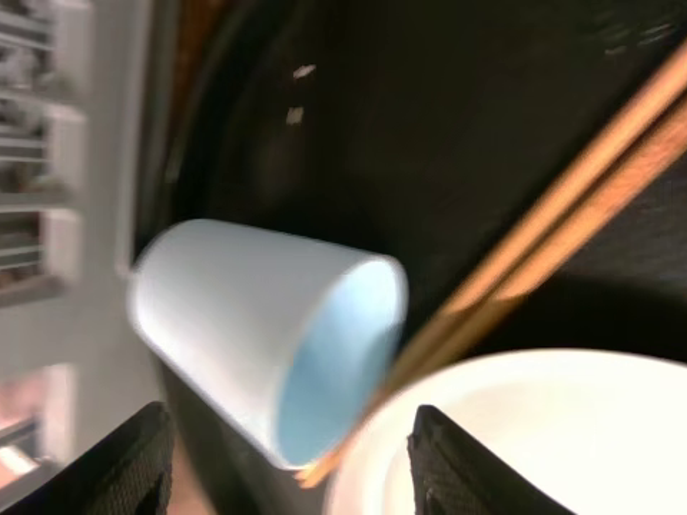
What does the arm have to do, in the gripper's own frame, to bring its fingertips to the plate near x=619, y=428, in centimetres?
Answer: 10.8 centimetres to the right / 4.3 centimetres down / 4.3 centimetres forward
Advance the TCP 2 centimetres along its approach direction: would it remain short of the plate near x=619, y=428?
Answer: yep
